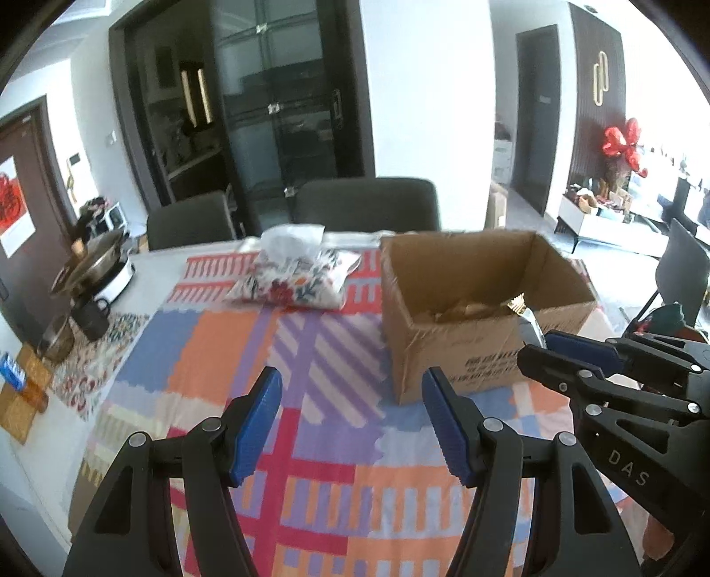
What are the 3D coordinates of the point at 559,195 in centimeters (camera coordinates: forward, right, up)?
(182.3, 190.9, 97.2)

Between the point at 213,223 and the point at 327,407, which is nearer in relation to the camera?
the point at 327,407

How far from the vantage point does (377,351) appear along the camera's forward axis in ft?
1.256

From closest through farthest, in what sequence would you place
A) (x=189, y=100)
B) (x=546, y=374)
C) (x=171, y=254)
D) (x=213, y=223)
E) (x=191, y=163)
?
(x=546, y=374), (x=171, y=254), (x=213, y=223), (x=191, y=163), (x=189, y=100)

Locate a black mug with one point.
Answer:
[91,317]

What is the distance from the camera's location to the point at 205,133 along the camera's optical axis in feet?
8.084

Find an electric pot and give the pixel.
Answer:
[96, 266]

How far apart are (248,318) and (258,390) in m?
0.387

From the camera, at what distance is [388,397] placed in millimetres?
327

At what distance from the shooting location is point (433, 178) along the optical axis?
4.021 ft

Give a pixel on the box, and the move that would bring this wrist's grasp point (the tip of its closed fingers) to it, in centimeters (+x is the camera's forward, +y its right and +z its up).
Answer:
(471, 351), offset (10.8, 11.3, -1.2)

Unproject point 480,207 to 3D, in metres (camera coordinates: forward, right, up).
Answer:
(1.296, 0.695, 0.510)

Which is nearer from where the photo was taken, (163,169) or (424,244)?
(424,244)

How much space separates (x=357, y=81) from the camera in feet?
3.035

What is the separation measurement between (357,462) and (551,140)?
308.3 centimetres

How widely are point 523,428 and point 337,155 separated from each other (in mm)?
1401

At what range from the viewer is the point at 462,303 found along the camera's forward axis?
37.4 centimetres

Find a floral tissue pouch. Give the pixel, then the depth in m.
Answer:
(295,279), 0.436 m

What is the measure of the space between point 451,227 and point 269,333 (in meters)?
1.275

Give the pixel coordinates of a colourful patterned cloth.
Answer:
(249,346)

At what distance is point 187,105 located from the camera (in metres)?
2.124

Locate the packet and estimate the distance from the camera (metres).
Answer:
[526, 317], 0.137 metres

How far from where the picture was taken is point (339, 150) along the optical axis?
125.9cm
